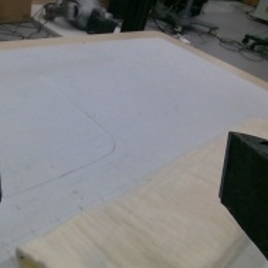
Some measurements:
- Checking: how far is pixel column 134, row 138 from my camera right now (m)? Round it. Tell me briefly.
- 0.30 meters from the camera.
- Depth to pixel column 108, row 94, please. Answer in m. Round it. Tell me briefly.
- I'd estimate 0.36 meters.
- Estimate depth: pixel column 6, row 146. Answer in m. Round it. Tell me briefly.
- It's about 0.24 meters away.
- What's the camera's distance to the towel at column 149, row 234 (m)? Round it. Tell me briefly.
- Depth: 0.18 meters.
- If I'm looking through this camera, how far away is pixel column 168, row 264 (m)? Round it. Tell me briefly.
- Pixel column 168, row 264 sits about 0.16 meters away.
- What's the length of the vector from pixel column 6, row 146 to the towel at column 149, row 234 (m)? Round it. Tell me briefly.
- roughly 0.14 meters
